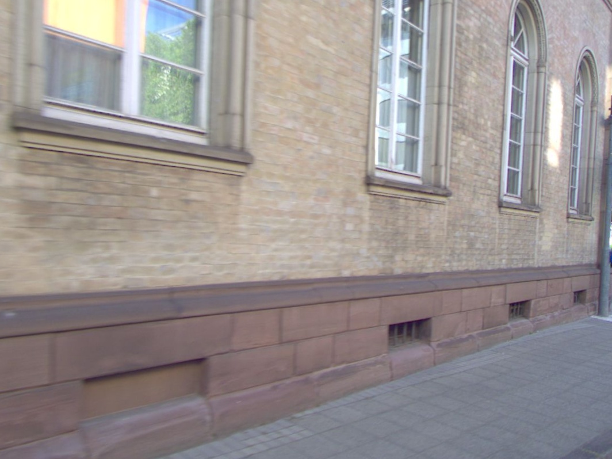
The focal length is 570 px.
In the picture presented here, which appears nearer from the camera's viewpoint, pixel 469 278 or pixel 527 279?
pixel 469 278

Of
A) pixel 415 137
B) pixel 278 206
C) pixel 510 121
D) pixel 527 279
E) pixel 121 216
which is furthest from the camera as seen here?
pixel 510 121

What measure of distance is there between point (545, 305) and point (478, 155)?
3063mm

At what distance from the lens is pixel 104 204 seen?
3.10 meters

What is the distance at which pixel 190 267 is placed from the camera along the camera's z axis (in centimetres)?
357

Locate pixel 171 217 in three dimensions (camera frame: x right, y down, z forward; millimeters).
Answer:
(-812, -73, 3455)

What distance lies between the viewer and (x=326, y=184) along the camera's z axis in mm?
4572

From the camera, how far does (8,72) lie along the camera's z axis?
2.70 meters

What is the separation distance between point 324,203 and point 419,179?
191 centimetres

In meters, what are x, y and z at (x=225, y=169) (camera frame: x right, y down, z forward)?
(-0.52, -0.37, 3.72)

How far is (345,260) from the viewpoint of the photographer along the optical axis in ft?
15.7

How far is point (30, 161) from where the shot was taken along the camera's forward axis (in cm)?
279

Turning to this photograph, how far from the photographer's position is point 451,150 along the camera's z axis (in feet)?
20.2

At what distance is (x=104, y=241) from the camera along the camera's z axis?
3.09m

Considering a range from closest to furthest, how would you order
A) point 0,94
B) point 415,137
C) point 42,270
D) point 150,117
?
point 0,94 < point 42,270 < point 150,117 < point 415,137

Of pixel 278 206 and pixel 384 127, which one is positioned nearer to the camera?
pixel 278 206

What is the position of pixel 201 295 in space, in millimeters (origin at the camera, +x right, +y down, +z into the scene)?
(-653, 402, 3565)

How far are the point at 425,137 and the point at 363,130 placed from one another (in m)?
1.47

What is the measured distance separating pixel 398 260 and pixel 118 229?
3024mm

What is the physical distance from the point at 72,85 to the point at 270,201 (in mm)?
1475

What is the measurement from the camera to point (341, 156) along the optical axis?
15.5 feet

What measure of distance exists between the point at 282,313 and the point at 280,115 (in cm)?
136

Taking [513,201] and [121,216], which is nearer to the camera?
[121,216]
